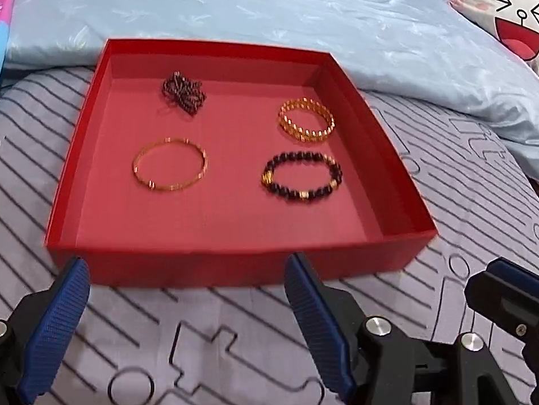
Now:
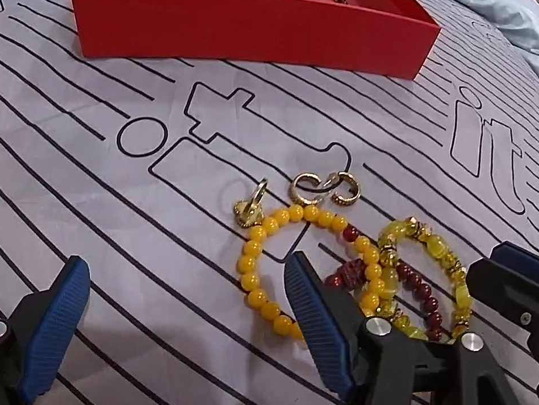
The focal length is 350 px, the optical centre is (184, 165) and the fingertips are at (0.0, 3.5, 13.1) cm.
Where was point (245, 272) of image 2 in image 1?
out of view
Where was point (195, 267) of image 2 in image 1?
out of view
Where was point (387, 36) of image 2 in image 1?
[379, 250]
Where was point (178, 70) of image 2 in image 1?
[162, 305]
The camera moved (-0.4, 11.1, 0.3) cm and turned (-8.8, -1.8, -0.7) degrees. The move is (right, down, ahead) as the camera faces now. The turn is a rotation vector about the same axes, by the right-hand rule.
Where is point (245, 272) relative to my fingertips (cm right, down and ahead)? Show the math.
Match in image 1: out of view, so can't triangulate
Depth by eye ≈ 13.5 cm
Right of the camera ≈ 2.5 cm
Down from the camera ≈ 4.3 cm
Offset = (right, down, depth) − fingertips = (2.5, 4.3, 13.5) − (0.0, 3.5, 13.1) = (2.5, 0.8, 0.4) cm
Is that point where the fingertips would close? maybe
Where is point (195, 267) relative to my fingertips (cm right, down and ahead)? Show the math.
Match in image 1: out of view, so can't triangulate
Depth by eye ≈ 13.9 cm
Right of the camera ≈ 0.5 cm
Down from the camera ≈ 4.2 cm
Offset = (right, down, depth) − fingertips = (0.5, 4.2, 13.9) − (0.0, 3.5, 13.1) = (0.5, 0.7, 0.8) cm
Is that point where the fingertips would close? maybe
